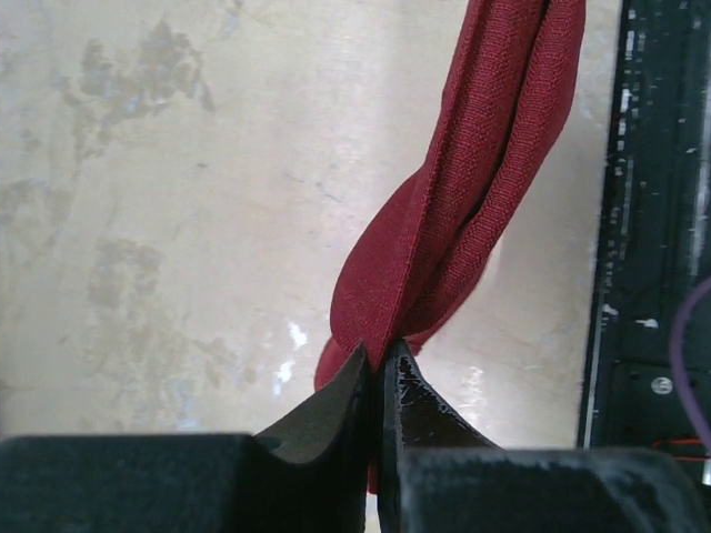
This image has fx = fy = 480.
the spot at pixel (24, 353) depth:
54.4cm
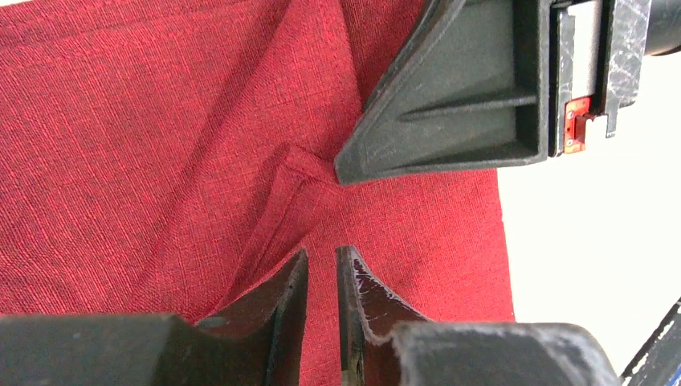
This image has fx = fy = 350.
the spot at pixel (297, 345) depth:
11.3cm
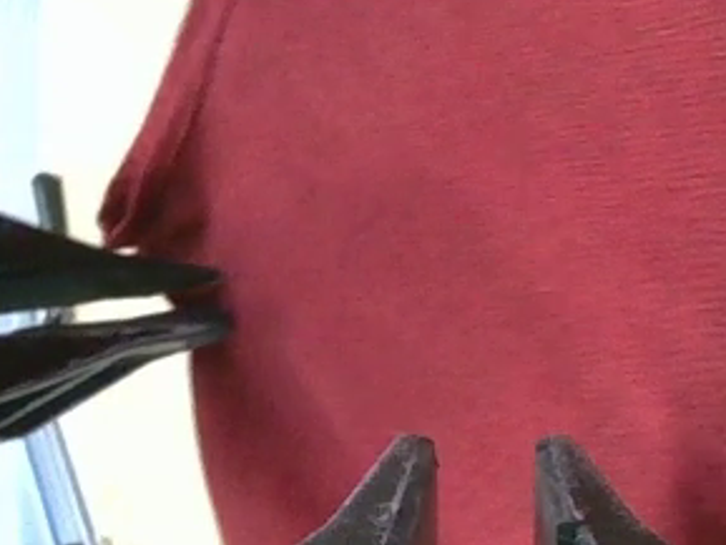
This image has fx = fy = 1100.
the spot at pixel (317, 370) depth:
29.8cm
